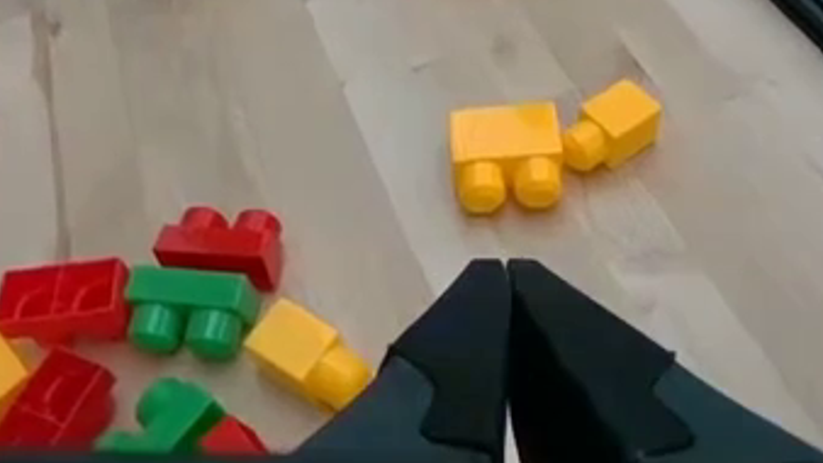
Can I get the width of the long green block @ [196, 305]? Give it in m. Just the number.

0.036

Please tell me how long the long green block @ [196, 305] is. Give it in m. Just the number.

0.061

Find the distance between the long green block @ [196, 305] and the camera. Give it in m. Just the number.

0.401

